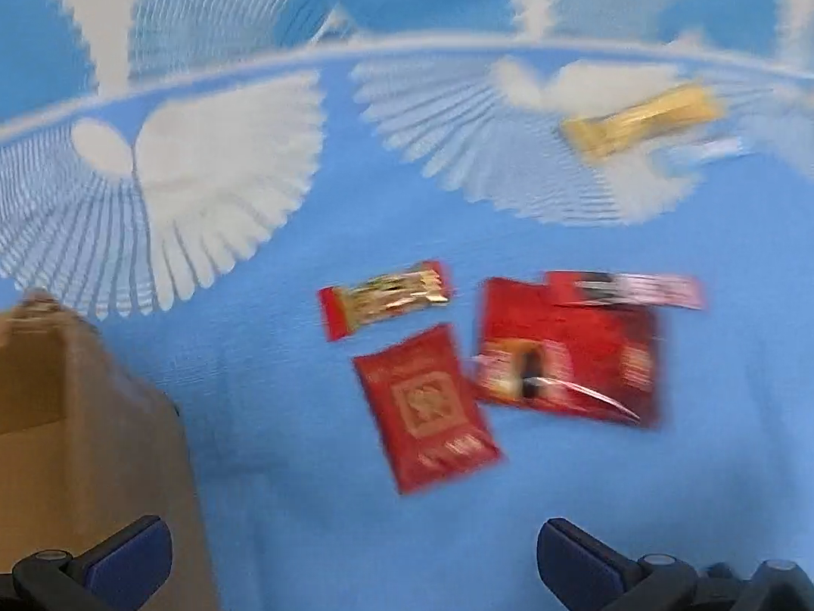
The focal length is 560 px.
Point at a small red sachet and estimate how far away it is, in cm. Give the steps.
Pixel: (427, 407)
Endpoints: (399, 344), (452, 479)
Size in pixels = √((452 − 399)² + (479 − 344)²) = 145 px
True size ≈ 7.7 cm
Depth = focal length × true size / size in pixels = 560 × 7.7 / 145 = 29.7 cm
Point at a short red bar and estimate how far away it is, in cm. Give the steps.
Pixel: (386, 299)
Endpoints: (322, 316), (448, 283)
Size in pixels = √((448 − 322)² + (316 − 283)²) = 130 px
True size ≈ 7.3 cm
Depth = focal length × true size / size in pixels = 560 × 7.3 / 130 = 31.4 cm
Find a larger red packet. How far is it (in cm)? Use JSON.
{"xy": [567, 358], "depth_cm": 29.0}
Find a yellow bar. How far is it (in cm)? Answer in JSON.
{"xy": [639, 121], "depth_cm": 31.1}
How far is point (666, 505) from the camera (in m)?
0.263
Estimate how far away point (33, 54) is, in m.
0.284
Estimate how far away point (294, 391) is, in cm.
29.9
